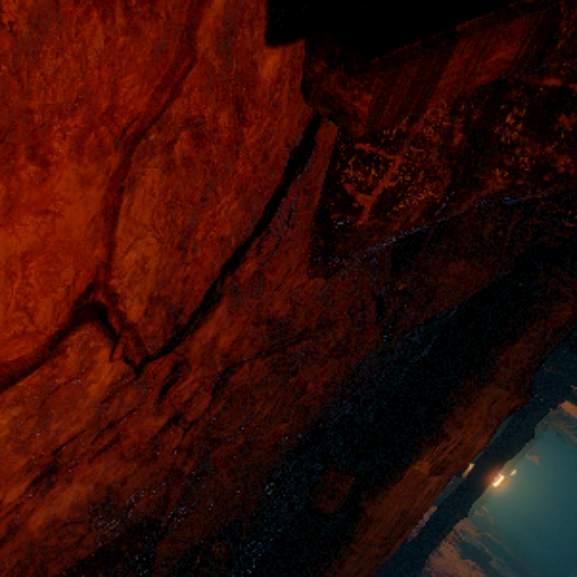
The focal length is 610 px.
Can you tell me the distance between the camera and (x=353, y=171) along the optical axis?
2.24 meters

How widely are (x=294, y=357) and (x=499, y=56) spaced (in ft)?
5.49

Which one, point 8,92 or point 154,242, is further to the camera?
point 154,242

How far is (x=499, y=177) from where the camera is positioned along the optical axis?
7.84 feet

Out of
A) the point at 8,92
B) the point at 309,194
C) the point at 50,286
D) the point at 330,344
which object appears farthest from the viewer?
the point at 330,344

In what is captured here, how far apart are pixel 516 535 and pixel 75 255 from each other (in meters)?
29.5

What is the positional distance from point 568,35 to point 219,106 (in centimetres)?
93

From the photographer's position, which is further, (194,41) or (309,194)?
(309,194)

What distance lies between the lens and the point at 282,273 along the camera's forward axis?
2383mm

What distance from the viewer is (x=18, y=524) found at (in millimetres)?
2090

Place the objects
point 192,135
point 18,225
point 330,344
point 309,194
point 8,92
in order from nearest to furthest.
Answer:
point 8,92
point 18,225
point 192,135
point 309,194
point 330,344

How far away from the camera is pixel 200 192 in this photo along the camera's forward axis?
1729 millimetres

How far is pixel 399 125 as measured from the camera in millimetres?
2185

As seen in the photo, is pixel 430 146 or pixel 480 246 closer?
pixel 430 146

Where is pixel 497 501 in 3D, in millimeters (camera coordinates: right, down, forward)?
(10124, 10334, 28033)

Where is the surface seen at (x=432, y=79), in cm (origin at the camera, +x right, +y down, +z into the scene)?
(32, -45, 143)

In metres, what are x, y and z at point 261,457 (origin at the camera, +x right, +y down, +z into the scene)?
(-0.15, 0.97, 3.40)

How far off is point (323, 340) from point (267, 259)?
0.87 metres

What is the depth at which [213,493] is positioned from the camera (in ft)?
10.3

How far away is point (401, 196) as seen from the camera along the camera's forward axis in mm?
2311

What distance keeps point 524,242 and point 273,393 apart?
1550mm

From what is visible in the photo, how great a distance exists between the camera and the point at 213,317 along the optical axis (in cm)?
217

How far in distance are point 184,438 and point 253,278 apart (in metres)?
0.88
